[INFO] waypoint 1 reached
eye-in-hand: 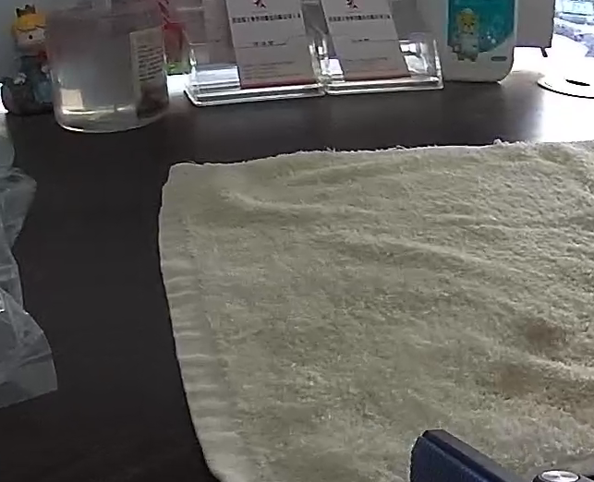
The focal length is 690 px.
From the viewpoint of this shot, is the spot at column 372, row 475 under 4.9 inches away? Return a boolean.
False
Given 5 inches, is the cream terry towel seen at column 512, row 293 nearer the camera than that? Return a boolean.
False
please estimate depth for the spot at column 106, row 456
7.1 inches
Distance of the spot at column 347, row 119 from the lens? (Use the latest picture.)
18.4 inches
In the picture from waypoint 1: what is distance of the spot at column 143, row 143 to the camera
16.6 inches
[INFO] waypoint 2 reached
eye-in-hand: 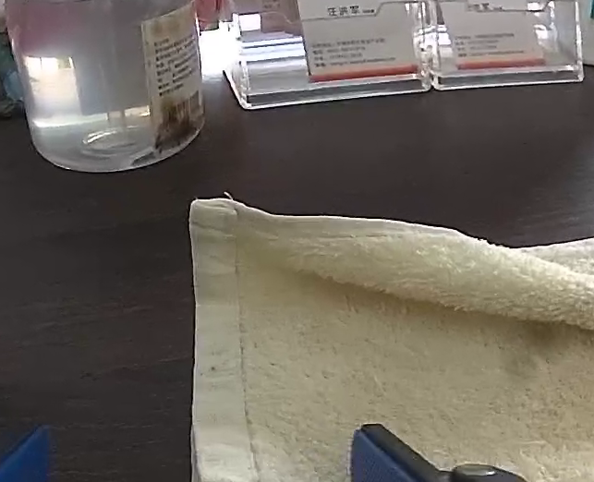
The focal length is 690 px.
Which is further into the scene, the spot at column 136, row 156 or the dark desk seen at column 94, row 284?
The spot at column 136, row 156
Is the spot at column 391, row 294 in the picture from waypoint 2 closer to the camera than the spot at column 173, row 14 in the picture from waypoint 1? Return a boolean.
True
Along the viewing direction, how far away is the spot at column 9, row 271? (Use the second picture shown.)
9.2 inches
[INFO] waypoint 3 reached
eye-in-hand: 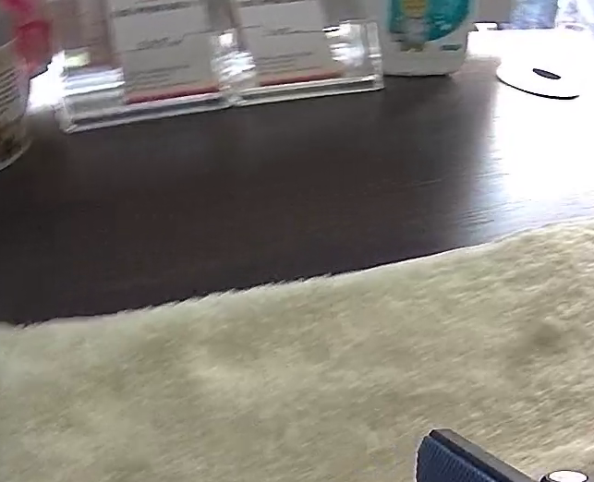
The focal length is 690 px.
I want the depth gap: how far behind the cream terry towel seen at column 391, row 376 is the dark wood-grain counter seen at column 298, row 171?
5.0 inches
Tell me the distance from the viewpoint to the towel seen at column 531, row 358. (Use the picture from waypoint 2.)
8.0 inches
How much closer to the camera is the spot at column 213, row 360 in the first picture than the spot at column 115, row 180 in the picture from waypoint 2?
2.4 inches
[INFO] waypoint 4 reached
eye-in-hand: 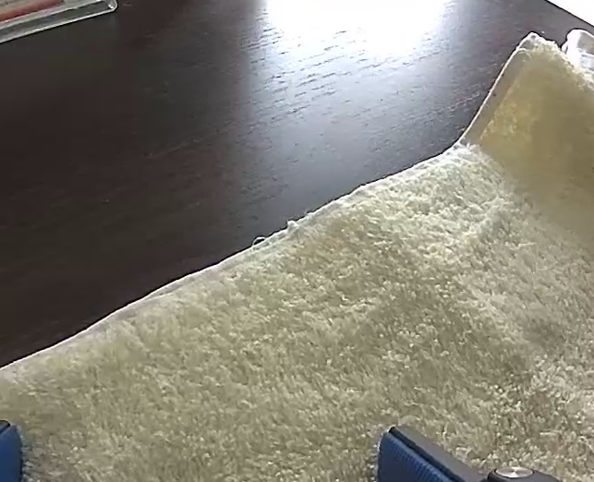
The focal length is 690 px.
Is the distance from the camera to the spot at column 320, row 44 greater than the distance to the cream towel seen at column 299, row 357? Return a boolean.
True
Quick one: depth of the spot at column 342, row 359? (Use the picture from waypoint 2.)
8.0 inches
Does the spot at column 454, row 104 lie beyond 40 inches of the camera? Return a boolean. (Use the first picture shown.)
False
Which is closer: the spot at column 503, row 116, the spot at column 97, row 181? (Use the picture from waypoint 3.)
The spot at column 97, row 181
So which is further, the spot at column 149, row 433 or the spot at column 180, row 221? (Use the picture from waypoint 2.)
The spot at column 180, row 221
